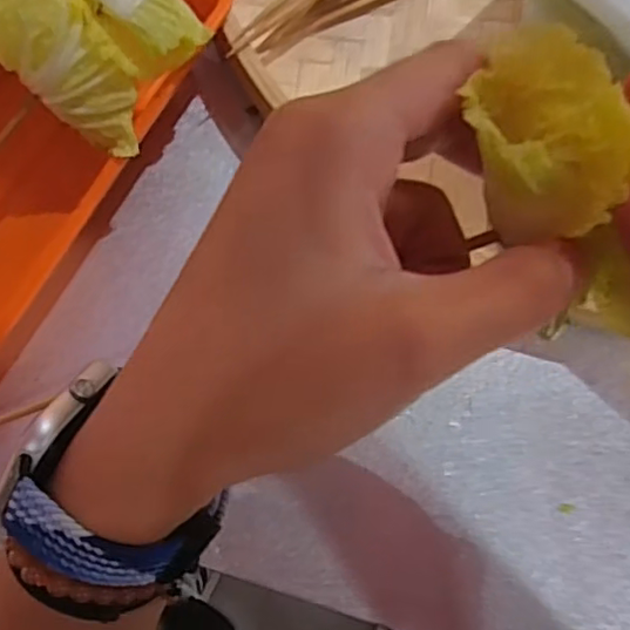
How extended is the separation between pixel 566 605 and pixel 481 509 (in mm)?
55

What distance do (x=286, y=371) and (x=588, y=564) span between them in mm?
236

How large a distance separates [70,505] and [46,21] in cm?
20.7

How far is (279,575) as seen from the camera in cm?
31.2

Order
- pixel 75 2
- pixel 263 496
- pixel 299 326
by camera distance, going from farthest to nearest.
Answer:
pixel 263 496 → pixel 75 2 → pixel 299 326

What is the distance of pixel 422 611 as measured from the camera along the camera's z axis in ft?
1.02

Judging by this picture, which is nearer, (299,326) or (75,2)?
(299,326)

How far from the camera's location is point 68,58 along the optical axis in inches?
11.73

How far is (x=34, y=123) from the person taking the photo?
36.1 centimetres

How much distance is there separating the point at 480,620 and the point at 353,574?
5.9cm

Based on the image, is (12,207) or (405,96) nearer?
(405,96)

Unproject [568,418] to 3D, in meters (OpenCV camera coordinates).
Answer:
(0.112, 0.050, 0.332)

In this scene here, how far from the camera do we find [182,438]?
0.15m

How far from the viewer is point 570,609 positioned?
314 millimetres

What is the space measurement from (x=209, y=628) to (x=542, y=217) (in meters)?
0.37

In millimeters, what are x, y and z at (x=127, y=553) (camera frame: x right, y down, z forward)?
(-49, 63, 169)

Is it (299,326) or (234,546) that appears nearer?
(299,326)

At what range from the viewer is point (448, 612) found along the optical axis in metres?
0.31

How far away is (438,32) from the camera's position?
38.6 cm

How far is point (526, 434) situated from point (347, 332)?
0.696ft

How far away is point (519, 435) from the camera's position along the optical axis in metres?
0.33

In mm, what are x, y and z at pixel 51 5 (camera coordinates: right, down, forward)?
(-106, -119, 283)

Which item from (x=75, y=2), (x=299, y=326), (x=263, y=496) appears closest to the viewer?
(x=299, y=326)
